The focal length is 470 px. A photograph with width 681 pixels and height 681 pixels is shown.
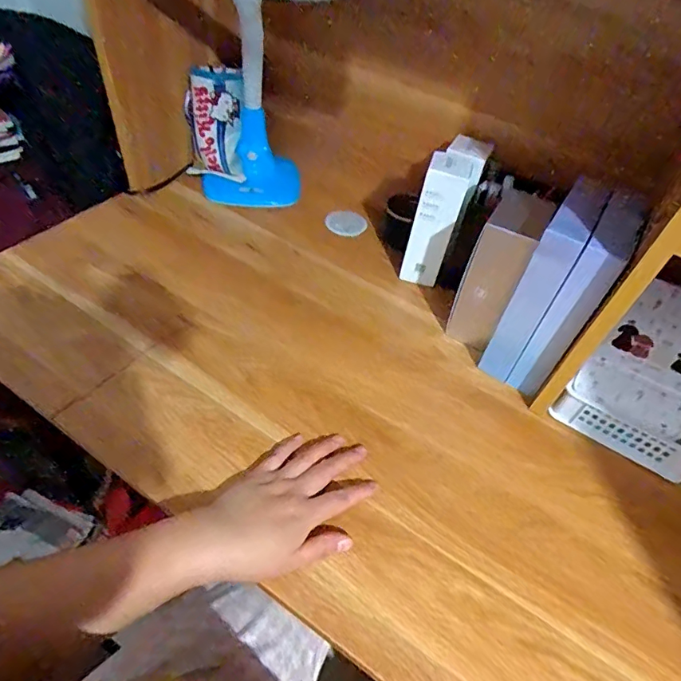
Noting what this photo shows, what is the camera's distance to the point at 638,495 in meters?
0.480

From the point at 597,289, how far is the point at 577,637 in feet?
0.975

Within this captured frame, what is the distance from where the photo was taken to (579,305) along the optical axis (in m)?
0.446

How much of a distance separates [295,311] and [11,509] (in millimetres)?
814

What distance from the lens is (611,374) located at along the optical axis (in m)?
0.500

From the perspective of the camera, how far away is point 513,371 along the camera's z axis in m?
0.540

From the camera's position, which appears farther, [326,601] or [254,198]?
[254,198]

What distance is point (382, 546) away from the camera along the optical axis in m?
0.421

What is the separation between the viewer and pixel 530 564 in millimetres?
431

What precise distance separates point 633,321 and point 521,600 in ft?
1.008

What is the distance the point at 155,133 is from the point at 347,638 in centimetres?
69.7

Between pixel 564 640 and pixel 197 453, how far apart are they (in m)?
0.373

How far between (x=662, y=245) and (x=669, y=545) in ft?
0.957

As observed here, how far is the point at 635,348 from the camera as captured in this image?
50.1 cm

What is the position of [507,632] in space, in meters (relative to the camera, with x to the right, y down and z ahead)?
(0.137, 0.240, 0.388)

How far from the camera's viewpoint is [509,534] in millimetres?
451

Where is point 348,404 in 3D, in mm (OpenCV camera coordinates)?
(9, 73, 535)

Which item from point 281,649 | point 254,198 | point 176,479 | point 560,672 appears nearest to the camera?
point 560,672

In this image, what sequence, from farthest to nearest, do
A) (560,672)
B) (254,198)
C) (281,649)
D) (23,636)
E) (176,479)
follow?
(254,198), (281,649), (176,479), (560,672), (23,636)

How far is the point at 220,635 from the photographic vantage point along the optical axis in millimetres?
513

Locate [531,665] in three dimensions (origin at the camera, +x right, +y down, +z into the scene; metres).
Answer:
(0.151, 0.257, 0.374)

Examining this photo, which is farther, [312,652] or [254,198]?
[254,198]

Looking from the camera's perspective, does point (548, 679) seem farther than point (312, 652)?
No
